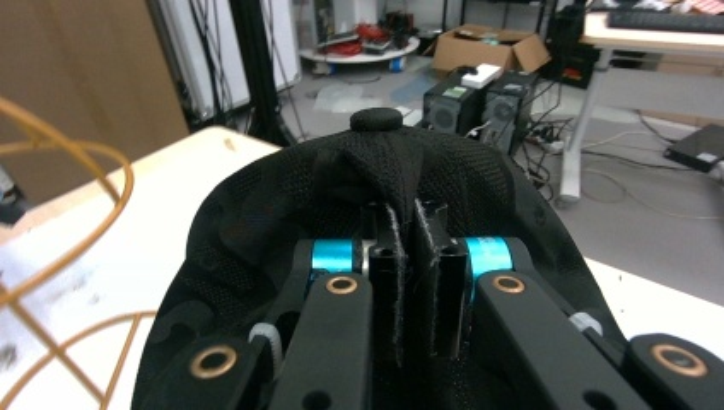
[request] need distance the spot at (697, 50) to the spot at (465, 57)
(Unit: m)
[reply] ~1.53 meters
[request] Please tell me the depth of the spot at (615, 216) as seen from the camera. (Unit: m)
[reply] I'd say 1.39 meters.
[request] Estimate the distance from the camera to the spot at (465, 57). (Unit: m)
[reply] Approximately 2.39 meters.
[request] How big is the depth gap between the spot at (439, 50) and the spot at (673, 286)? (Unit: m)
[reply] 1.34 meters more distance.
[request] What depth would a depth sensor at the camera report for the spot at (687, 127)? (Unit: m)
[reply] The depth is 1.91 meters.
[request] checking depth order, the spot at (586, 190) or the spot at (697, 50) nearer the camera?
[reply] The spot at (697, 50), it seems.
